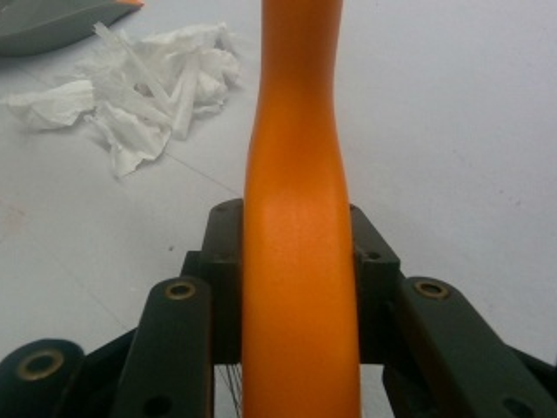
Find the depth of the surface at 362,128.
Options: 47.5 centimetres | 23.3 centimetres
23.3 centimetres
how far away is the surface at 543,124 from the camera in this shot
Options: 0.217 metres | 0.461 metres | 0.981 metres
0.217 metres
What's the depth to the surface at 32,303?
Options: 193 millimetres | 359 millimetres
193 millimetres
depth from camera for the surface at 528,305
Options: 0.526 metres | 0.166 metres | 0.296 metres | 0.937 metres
0.166 metres
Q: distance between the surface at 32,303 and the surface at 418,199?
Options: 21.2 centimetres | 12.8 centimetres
21.2 centimetres
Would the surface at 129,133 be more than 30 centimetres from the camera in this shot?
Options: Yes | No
No
